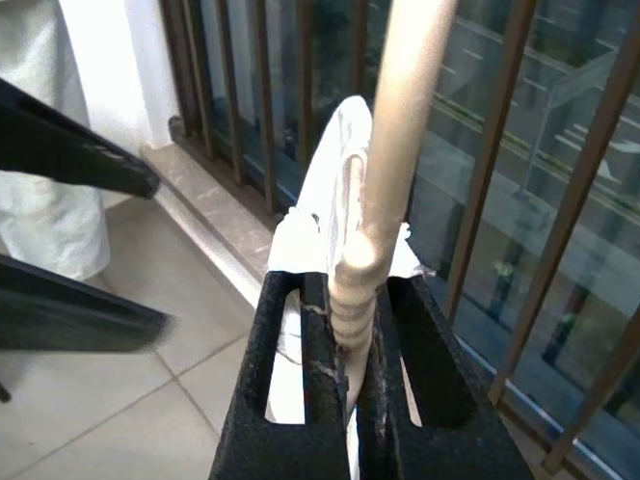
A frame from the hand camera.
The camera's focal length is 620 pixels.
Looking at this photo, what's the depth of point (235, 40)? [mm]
1225

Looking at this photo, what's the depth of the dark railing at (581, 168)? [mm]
692

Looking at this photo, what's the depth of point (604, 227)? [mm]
719

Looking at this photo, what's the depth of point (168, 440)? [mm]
1334

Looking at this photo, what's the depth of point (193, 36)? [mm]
1348

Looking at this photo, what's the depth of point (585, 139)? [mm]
691

